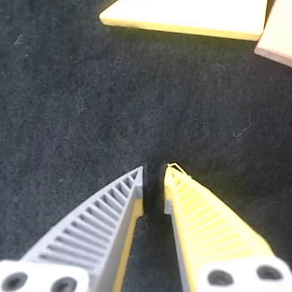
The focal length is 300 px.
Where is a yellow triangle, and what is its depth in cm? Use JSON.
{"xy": [195, 4], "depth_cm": 12.4}
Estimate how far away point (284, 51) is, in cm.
12.2
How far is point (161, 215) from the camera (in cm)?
12.8
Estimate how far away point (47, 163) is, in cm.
13.2
